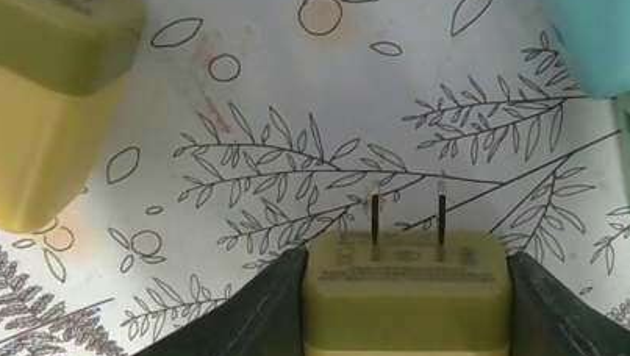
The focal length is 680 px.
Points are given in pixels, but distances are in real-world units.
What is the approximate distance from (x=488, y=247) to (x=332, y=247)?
0.032 metres

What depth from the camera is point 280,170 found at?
147 millimetres

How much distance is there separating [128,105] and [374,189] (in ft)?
0.176

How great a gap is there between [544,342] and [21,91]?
93 millimetres

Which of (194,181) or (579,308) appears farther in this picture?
(194,181)

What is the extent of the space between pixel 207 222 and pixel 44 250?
0.038 metres

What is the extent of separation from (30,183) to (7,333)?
0.061 m

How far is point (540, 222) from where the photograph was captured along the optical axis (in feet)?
0.471

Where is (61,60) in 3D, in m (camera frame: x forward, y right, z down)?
(0.116, -0.040, -0.019)

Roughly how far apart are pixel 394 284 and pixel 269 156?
4.0 centimetres

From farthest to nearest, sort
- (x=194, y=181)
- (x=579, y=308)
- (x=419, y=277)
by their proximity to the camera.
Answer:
1. (x=194, y=181)
2. (x=419, y=277)
3. (x=579, y=308)

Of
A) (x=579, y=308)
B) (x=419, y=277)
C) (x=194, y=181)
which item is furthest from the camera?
(x=194, y=181)

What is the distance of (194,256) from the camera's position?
6.20 inches

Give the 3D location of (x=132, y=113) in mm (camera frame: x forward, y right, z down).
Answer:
(146, -37, -13)

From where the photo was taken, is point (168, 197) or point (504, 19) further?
point (168, 197)

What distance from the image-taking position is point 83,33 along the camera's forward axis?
0.378 ft

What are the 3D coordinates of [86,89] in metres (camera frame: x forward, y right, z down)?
(0.120, -0.038, -0.015)

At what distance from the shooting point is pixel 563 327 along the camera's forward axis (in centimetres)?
9.5

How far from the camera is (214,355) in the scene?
9.1 cm

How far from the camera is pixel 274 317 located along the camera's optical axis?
0.110 m

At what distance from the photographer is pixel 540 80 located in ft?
0.433

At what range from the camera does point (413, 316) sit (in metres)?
0.126

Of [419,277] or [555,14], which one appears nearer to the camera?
[555,14]
